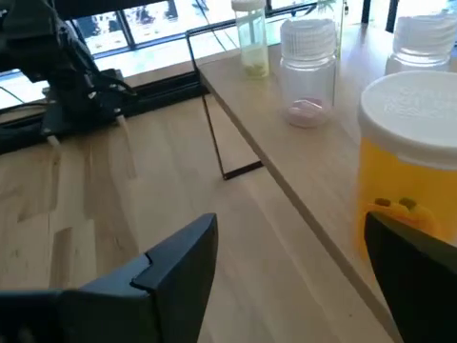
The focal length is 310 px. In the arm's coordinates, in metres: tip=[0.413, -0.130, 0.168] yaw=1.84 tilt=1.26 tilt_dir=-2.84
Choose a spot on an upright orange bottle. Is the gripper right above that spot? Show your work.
Upright orange bottle: pixel (437, 151)
Where the gripper would land: below the picture
Error right in the picture ≈ 0.039 m
Error up in the picture ≈ -0.007 m (measured parallel to the ground, though from here the point appears above the landing spot)
Picture right, in the arm's axes = (cos(yaw), sin(yaw)) = (cos(1.84), sin(1.84)) = (-0.266, 0.964)
Picture up, in the arm's axes = (-sin(yaw), cos(yaw)) = (-0.964, -0.266)
Move = error right × picture right + error up × picture up = 0.039 × (-0.266, 0.964) + (-0.007) × (-0.964, -0.266) = (-0.004, 0.039) m
Goal = tip + move = (0.413, -0.130) + (-0.004, 0.039) = (0.409, -0.091) m
Length of the move = √((-0.004)² + 0.039²) = 0.039 m
Lined up (within 0.02 m)? 0.039 ≥ 0.02, so no
